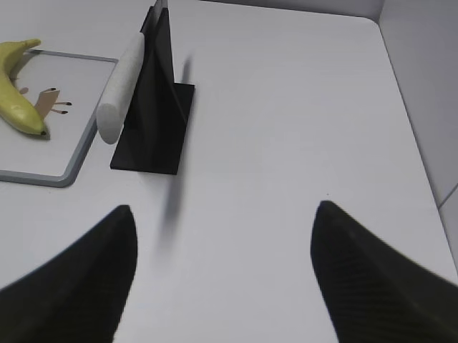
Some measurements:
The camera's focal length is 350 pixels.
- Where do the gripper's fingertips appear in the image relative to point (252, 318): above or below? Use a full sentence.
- The gripper's fingertips appear above point (252, 318) in the image.
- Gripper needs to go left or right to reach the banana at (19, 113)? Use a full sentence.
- Compared with the jaws, the banana at (19, 113) is off to the left.
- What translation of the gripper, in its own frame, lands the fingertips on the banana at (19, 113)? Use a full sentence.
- The fingertips will meet the banana at (19, 113) after a gripper-frame move of 23.4 centimeters left, 5.0 centimeters down and 30.0 centimeters forward.
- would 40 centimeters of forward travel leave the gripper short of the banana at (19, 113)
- No
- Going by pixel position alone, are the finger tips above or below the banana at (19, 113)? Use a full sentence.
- The finger tips appear below the banana at (19, 113) in the image.
